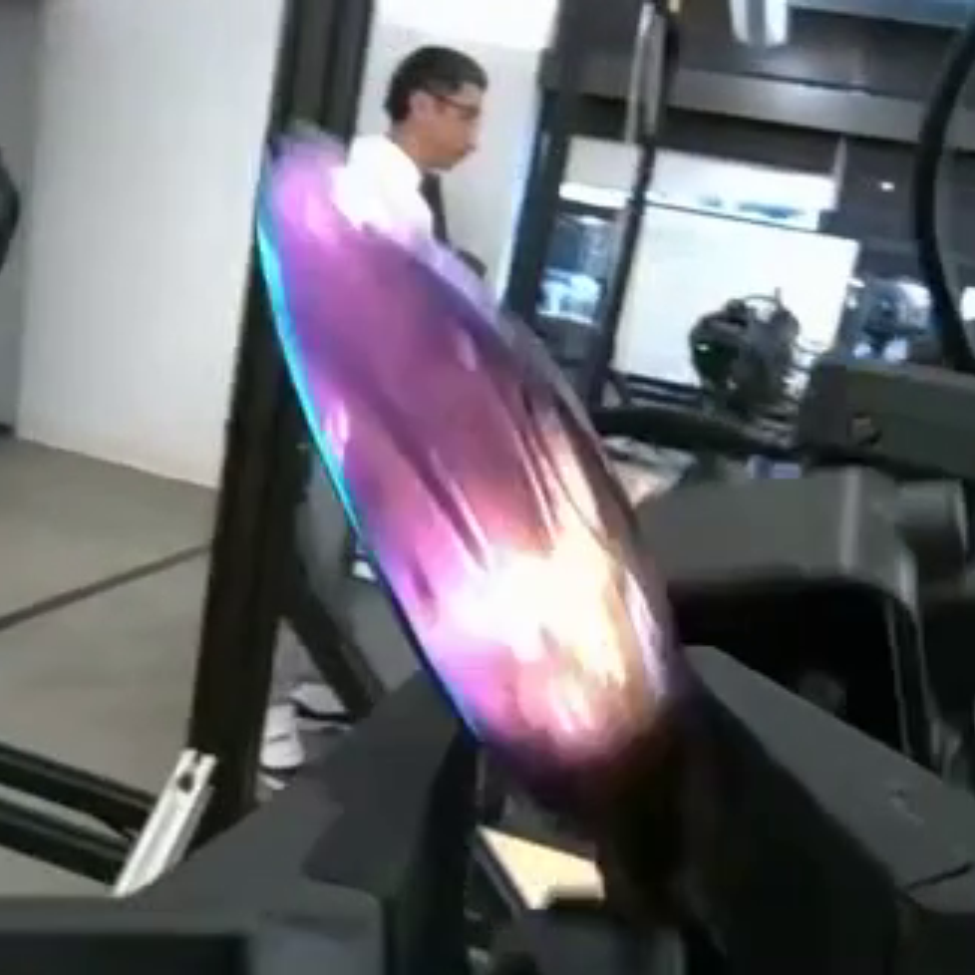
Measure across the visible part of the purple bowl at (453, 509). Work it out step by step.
True span ≈ 2.4 cm
Opposite edges: (346, 510), (576, 395)
Apparent span = sqrt((576 - 346)^2 + (510 - 395)^2) = 257 px
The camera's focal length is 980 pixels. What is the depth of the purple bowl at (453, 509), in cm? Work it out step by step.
Distance = focal length * true span / apparent span = 980 * 2.4 / 257 = 9.2 cm
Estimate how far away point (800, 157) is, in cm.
395.3
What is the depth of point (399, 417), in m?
0.083
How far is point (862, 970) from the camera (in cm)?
6.4
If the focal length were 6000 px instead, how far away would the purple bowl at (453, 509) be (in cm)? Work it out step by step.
Distance = focal length * true span / apparent span = 6000 * 2.4 / 257 = 56.0 cm
